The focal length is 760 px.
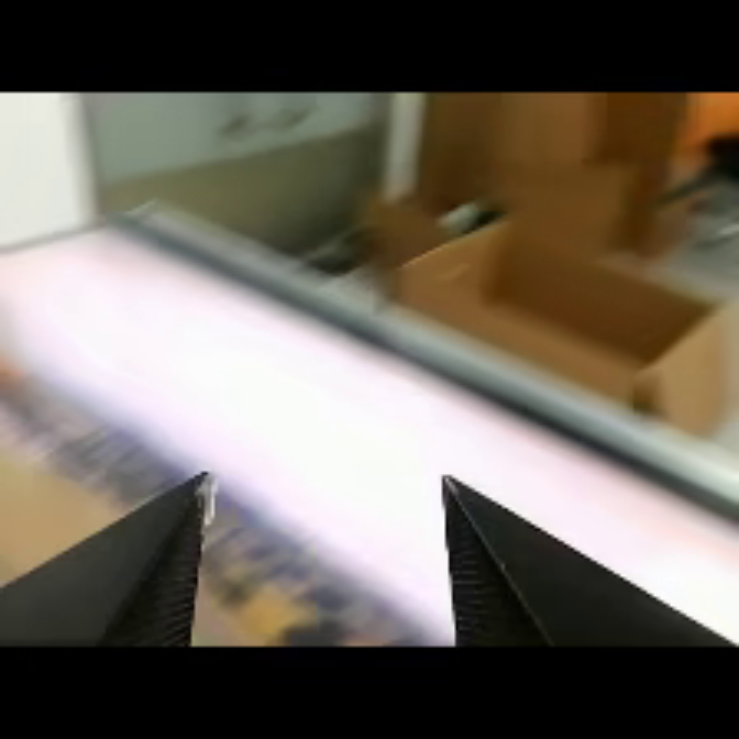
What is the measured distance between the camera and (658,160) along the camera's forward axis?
1908 mm

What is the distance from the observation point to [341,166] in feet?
6.874

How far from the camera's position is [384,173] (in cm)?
215.2

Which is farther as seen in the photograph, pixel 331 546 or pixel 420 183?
pixel 420 183

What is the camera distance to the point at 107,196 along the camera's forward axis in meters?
1.636

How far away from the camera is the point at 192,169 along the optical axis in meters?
1.752

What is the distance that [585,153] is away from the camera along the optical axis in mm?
1905

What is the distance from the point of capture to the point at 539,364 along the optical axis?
1727 mm

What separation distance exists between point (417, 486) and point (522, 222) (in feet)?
4.623

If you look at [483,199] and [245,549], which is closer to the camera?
[245,549]

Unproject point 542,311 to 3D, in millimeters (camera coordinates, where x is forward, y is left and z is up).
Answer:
(1898, -557, 245)

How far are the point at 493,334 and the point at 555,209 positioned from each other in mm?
450

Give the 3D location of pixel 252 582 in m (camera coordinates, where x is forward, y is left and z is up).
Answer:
(0.682, 0.061, -0.156)

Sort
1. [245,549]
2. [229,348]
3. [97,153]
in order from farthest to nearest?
[97,153], [229,348], [245,549]

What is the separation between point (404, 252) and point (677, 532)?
1.412 meters

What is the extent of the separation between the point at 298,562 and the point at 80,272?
712mm

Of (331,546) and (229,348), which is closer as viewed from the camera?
(331,546)

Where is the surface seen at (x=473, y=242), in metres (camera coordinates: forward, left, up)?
(1.855, -0.375, 0.410)

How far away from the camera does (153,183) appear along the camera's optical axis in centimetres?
169.8

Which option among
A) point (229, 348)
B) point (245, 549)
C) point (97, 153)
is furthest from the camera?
point (97, 153)

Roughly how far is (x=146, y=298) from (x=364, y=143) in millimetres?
1183

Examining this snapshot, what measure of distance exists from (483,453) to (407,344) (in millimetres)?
258

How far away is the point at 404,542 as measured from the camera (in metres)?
0.754
